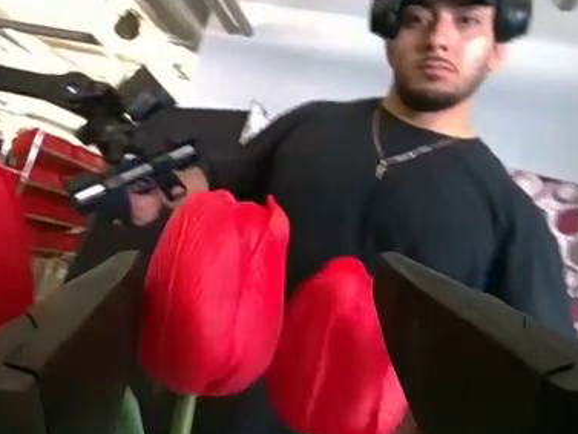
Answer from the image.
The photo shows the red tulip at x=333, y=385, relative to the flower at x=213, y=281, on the right.
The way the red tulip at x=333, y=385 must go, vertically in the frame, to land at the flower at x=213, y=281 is up.
